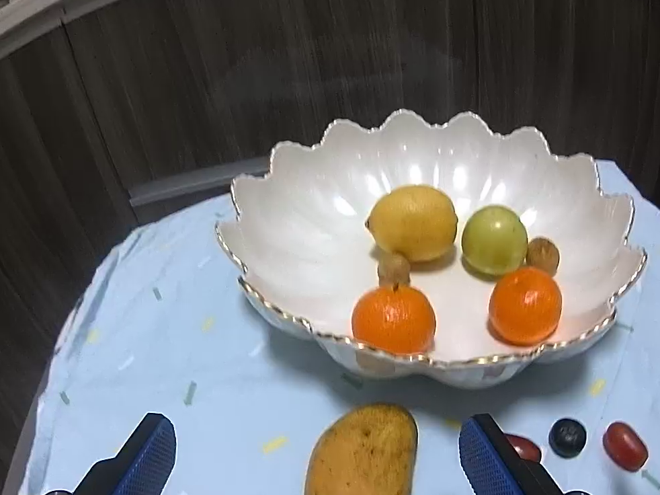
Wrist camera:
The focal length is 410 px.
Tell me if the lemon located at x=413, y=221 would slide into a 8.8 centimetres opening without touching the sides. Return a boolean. true
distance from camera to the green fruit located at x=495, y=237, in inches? Its depth is about 10.0 inches.
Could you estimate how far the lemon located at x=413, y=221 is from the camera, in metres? 0.265 metres from the camera.
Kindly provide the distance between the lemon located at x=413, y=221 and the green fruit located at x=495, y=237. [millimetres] My estimate is 56 millimetres.
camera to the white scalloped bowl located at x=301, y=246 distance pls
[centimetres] 31.6 centimetres from the camera.
